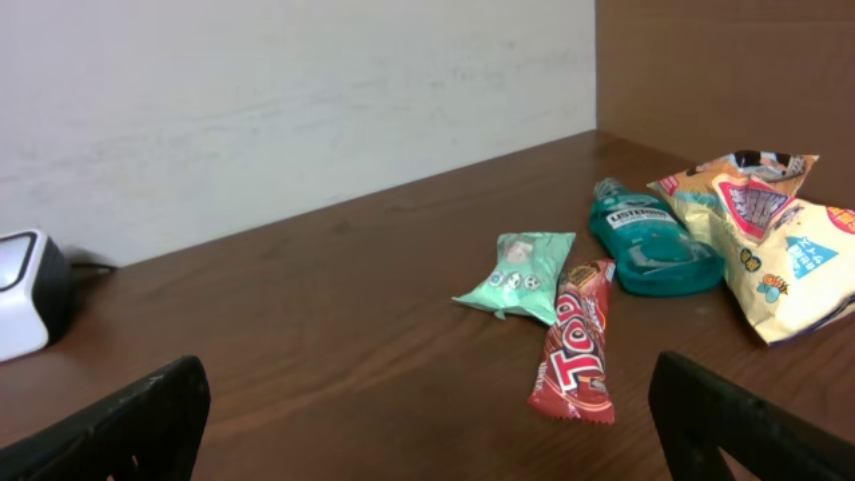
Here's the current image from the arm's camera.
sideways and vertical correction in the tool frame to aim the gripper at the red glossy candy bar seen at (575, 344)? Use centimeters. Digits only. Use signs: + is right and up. [+10.4, -11.9]
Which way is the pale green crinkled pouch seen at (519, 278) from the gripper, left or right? right
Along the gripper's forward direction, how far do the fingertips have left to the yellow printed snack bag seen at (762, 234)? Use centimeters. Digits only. 21.5
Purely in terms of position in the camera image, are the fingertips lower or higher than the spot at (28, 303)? lower
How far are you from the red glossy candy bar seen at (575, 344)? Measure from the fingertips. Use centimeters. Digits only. 23.2
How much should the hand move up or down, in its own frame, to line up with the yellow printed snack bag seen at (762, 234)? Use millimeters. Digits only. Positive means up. -56
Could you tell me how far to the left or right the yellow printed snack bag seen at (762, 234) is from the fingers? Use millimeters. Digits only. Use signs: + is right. +245
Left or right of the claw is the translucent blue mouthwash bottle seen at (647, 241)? right
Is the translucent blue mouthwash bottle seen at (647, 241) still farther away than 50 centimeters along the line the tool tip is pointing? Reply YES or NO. NO
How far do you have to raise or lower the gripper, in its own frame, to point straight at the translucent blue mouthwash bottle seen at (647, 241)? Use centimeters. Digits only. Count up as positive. -8.3
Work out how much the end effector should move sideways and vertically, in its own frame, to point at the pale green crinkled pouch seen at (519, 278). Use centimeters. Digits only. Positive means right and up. [+7.6, -10.6]
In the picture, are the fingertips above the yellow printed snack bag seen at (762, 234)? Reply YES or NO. NO
